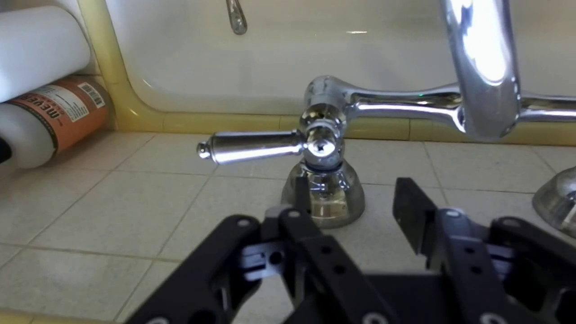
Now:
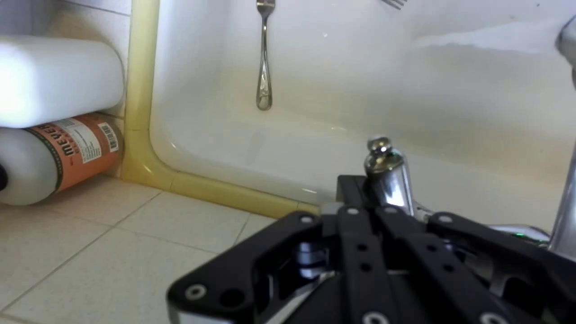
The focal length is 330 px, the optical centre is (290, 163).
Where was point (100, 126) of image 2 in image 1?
[80, 86]
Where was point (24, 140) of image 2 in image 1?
[11, 112]
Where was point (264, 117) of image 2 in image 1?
[244, 40]
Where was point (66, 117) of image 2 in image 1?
[43, 84]
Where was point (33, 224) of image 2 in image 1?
[48, 181]
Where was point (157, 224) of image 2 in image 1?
[151, 161]
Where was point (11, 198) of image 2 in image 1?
[21, 163]
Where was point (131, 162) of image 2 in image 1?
[123, 114]
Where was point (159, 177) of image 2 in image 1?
[151, 122]
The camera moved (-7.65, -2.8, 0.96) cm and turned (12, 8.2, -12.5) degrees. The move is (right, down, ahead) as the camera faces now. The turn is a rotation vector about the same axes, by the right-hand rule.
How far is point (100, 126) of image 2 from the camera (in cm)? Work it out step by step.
Same point in image 1: (80, 86)
Lens distortion: small
Without the rotation = (80, 86) rotated by (-12, -8.2, 12.5) degrees = (34, 101)
Parallax in x = 34 - 100 = -66 px
Pixels from centre = 34 - 290 = -256 px
Depth = (focal length * move right - pixels from centre * move ahead) / parallax = (330 * (-7.65) - (-256) * 0.96) / (-66) = (-2524.5 - (-245.76)) / (-66) = -2278.74 / (-66) = 34.5 cm
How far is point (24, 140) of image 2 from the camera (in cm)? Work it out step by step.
Same point in image 1: (11, 112)
Lens distortion: small
Without the rotation = (11, 112) rotated by (-12, -8.2, 12.5) degrees = (-57, 108)
Parallax in x = -57 - 24 = -81 px
Pixels from centre = -57 - 290 = -347 px
Depth = (focal length * move right - pixels from centre * move ahead) / parallax = (330 * (-7.65) - (-347) * 0.96) / (-81) = (-2524.5 - (-333.12)) / (-81) = -2191.38 / (-81) = 27.1 cm
